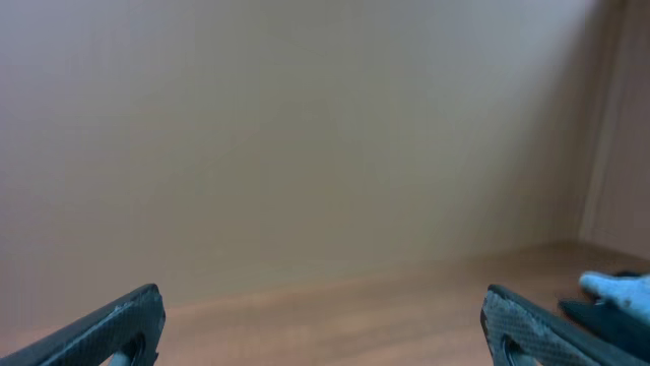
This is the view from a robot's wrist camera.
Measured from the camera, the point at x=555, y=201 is 86.7 centimetres away.
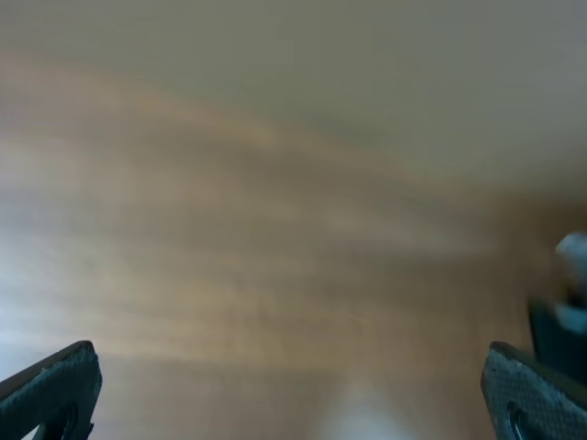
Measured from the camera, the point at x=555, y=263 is 75.6 centimetres away.
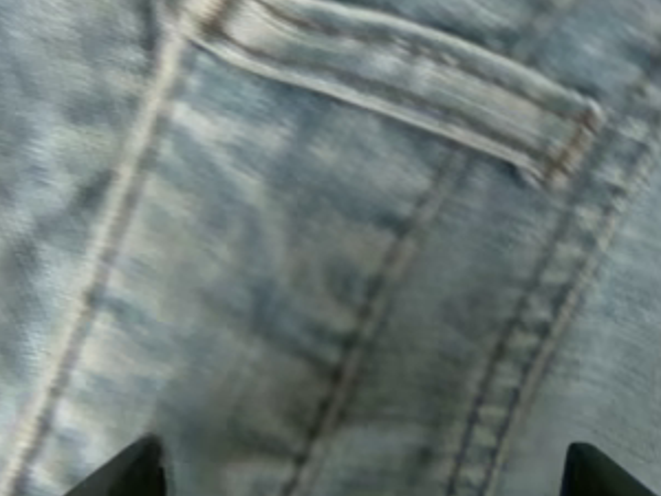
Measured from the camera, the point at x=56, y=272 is 11.7 centimetres away.
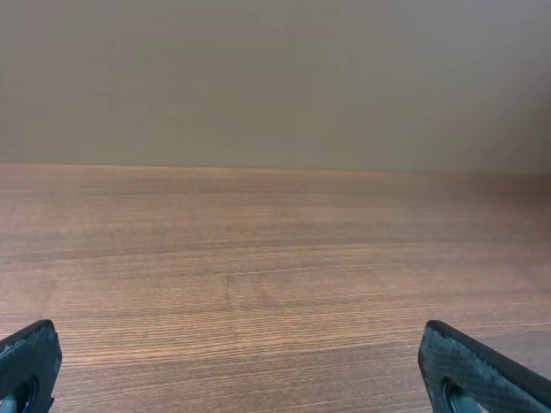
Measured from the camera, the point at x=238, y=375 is 28.4 centimetres away.
